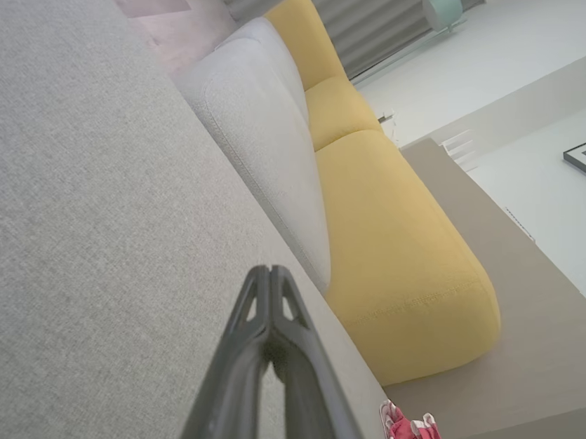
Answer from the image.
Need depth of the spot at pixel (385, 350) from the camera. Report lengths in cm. 85.0 cm
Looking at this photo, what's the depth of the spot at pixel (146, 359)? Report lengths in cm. 18.8 cm
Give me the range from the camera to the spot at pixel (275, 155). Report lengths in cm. 75.2 cm
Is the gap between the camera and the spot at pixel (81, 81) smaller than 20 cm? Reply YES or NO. NO
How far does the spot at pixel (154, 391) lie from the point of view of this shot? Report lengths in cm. 18.4 cm
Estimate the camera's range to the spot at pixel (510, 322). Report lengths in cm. 95.3 cm
